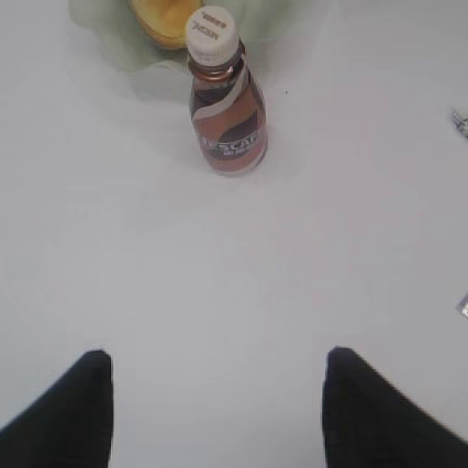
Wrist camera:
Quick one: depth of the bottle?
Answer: 37.3 cm
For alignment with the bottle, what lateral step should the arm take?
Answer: right 0.9 cm
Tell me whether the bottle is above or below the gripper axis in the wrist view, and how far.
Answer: up 2.8 cm
